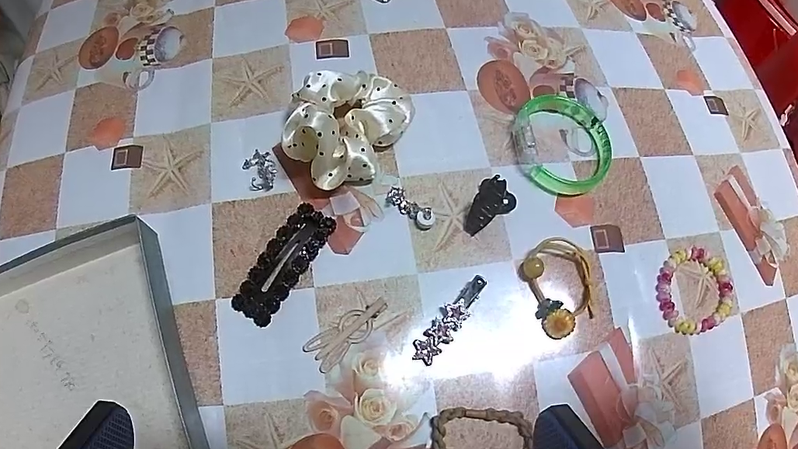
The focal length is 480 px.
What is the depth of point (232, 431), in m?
0.276
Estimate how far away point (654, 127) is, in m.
0.314
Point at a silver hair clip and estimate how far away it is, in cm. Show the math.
Location: (452, 318)
Edge pixels: (417, 359), (484, 279)
Span in pixels = sqrt((484 - 417)^2 + (359 - 279)^2) = 104 px
Physical span ≈ 6.6 cm
Distance from the camera = focal length * physical span / span in pixels = 480 * 6.6 / 104 = 30.5 cm
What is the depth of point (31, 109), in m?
0.356
